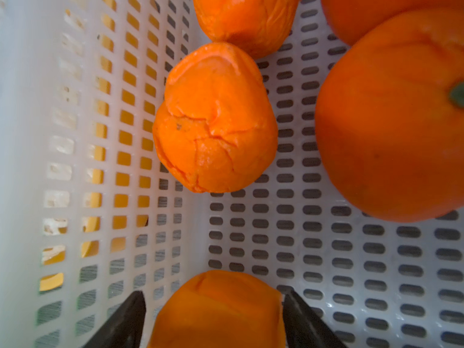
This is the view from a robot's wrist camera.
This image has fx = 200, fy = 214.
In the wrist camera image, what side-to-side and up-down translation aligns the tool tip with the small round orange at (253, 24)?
Right 1.8 centimeters, up 11.0 centimeters.

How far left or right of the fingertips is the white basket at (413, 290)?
Right 10.7 centimeters.

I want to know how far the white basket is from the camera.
11.2 centimeters.

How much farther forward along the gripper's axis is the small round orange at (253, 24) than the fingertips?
7.0 centimeters.

